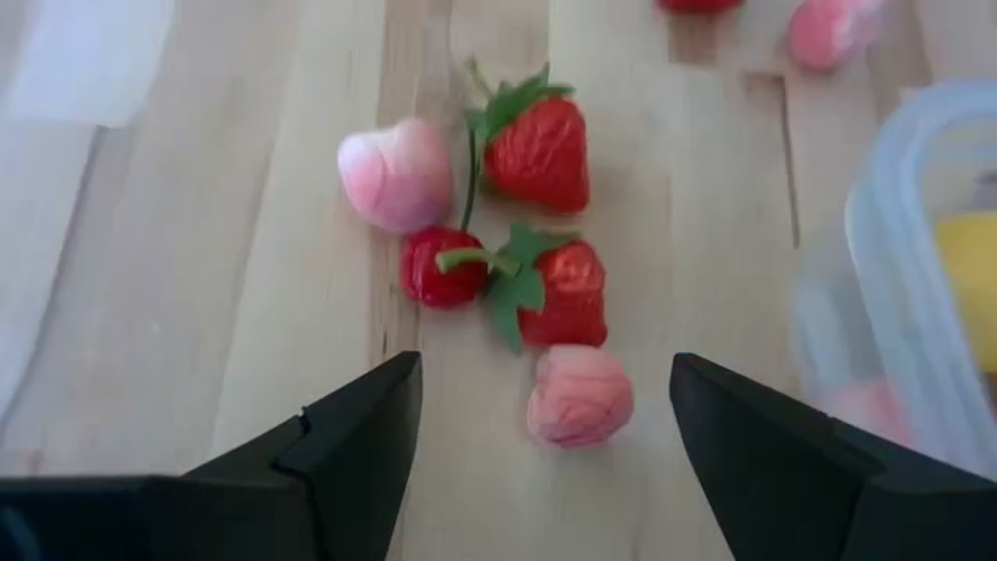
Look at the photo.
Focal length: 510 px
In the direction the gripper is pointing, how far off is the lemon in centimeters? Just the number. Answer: 3.5
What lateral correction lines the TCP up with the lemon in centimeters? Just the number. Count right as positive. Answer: 11.5
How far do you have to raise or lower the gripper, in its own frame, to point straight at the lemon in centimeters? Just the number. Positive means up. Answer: 2.3
